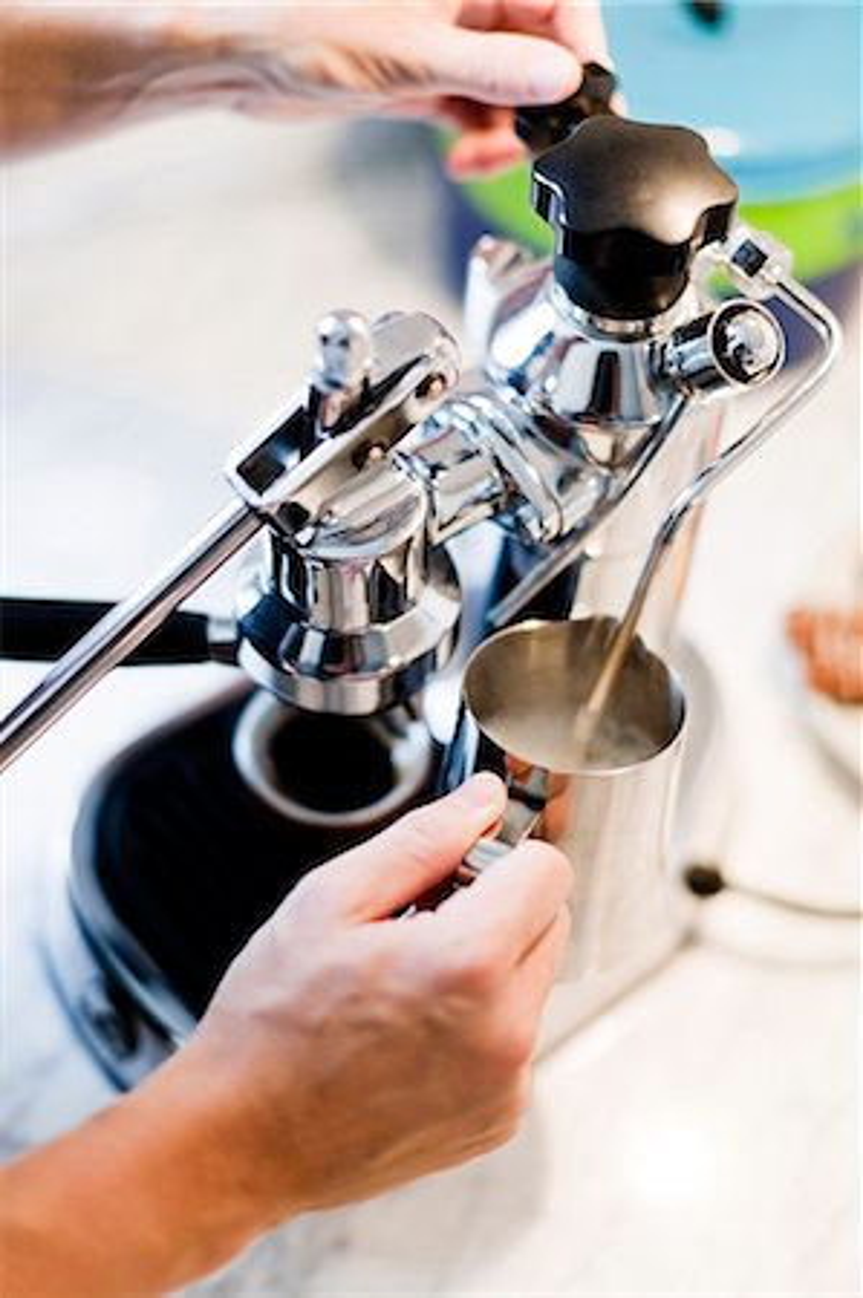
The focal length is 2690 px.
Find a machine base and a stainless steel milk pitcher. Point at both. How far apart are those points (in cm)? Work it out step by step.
Machine base: pixel (243, 866), depth ≈ 91.4 cm
Stainless steel milk pitcher: pixel (581, 777), depth ≈ 79.2 cm
Gap across the image ≈ 11.4 cm
Depth gap = 91.4 − 79.2 = 12.2 cm
Distance = √(gap across the image² + depth gap²) = √(11.4² + 12.2²) = 16.7 cm
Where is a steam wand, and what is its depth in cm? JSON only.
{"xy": [714, 477], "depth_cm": 82.7}
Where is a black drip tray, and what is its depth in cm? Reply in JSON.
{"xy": [191, 852], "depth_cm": 91.9}
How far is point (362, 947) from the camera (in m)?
0.763
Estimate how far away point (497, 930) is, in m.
0.761
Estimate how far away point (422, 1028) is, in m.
0.763
